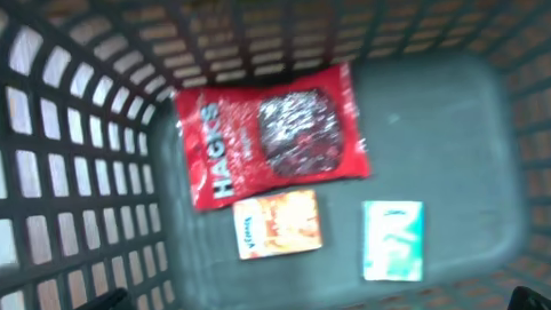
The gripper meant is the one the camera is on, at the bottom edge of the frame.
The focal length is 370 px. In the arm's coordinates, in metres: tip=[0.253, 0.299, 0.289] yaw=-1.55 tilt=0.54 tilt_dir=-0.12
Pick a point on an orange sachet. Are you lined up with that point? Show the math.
Orange sachet: pixel (278, 224)
Where the gripper would land: (298, 233)
Offset right in the image ~ -0.019 m
Offset up in the image ~ 0.007 m
Image right, in the arm's axes = (cos(yaw), sin(yaw)) = (cos(-1.55), sin(-1.55)) = (0.021, -1.000)
Image up, in the arm's axes = (-sin(yaw), cos(yaw)) = (1.000, 0.021)
Move = offset right * image right + offset up * image up = -0.019 * (0.021, -1.000) + 0.007 * (1.000, 0.021) = (0.007, 0.019) m
Target = tip + move = (0.253, 0.299) + (0.007, 0.019) = (0.260, 0.318) m
Length of the move = sqrt(0.007**2 + 0.019**2) = 0.02025 m
Lined up (within 0.02 m)? 0.02025 >= 0.02, so no
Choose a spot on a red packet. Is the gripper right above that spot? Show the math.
Red packet: pixel (270, 136)
Where the gripper would land: (298, 233)
Offset right in the image ~ -0.027 m
Offset up in the image ~ 0.087 m
Image right, in the arm's axes = (cos(yaw), sin(yaw)) = (cos(-1.55), sin(-1.55)) = (0.021, -1.000)
Image up, in the arm's axes = (-sin(yaw), cos(yaw)) = (1.000, 0.021)
Move = offset right * image right + offset up * image up = -0.027 * (0.021, -1.000) + 0.087 * (1.000, 0.021) = (0.086, 0.029) m
Target = tip + move = (0.253, 0.299) + (0.086, 0.029) = (0.339, 0.328) m
Length of the move = sqrt(0.086**2 + 0.029**2) = 0.091 m
Lined up (within 0.02 m)? 0.091 >= 0.02, so no
